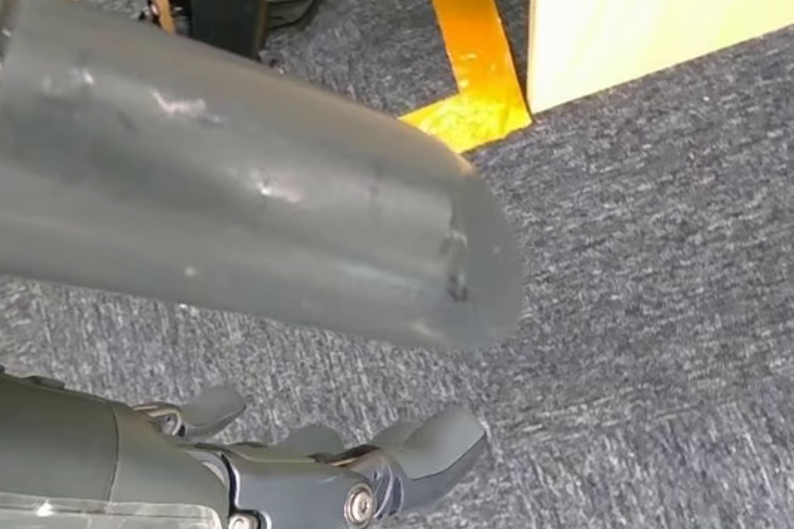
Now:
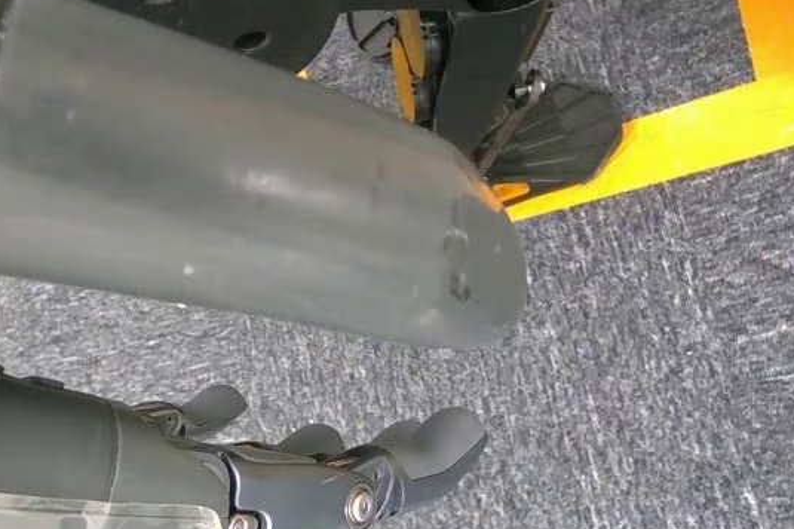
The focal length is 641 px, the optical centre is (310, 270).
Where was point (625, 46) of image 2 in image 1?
[365, 68]
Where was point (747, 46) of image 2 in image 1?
[451, 68]
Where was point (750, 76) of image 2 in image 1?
[455, 90]
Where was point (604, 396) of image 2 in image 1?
[370, 357]
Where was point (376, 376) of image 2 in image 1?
[174, 370]
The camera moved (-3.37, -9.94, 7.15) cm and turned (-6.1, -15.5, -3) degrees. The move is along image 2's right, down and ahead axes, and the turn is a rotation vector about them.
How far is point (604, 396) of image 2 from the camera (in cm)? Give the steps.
In image 1: (370, 357)
Lens distortion: small
Corrected for the turn = (370, 357) rotated by (6.1, 15.5, 3) degrees = (549, 299)
Parallax in y = 299 - 396 = -97 px
Pixels from centre = 299 - 270 = 29 px
Depth = (focal length * move down - pixels from centre * move ahead) / parallax = (641 * (-9.94) - 29 * 7.15) / (-97) = (-6371.54 - 207.35) / (-97) = -6578.89 / (-97) = 67.8 cm
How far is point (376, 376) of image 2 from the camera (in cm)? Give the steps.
In image 1: (174, 370)
Lens distortion: small
Corrected for the turn = (174, 370) rotated by (6.1, 15.5, 3) degrees = (347, 297)
Parallax in y = 297 - 376 = -79 px
Pixels from centre = 297 - 270 = 27 px
Depth = (focal length * move down - pixels from centre * move ahead) / parallax = (641 * (-9.94) - 27 * 7.15) / (-79) = (-6371.54 - 193.05) / (-79) = -6564.59 / (-79) = 83.1 cm
